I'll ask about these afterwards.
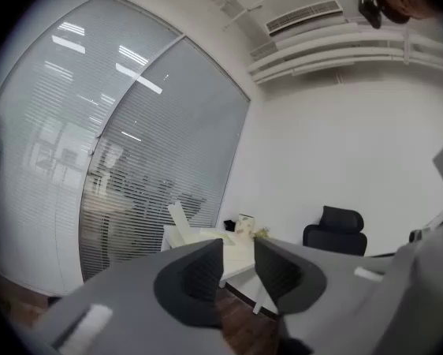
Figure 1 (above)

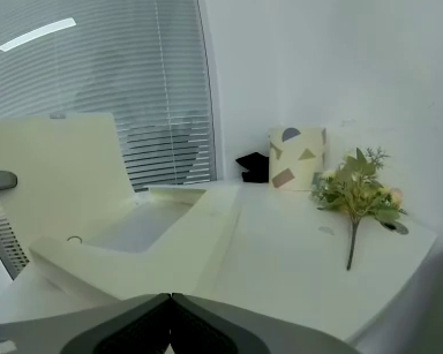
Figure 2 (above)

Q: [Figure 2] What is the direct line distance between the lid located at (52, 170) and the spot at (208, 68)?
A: Close to 2.0 feet.
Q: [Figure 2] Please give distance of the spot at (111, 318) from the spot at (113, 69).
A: Around 2.3 feet.
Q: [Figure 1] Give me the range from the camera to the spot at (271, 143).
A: 4.2 feet, roughly.
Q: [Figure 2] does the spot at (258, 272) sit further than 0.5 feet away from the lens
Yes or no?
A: Yes.
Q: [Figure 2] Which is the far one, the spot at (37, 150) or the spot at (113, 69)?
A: The spot at (113, 69) is the more distant one.
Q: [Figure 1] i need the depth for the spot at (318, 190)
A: Roughly 2.6 feet from the viewpoint.
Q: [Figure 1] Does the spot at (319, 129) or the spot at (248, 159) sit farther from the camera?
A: Farther: the spot at (248, 159)
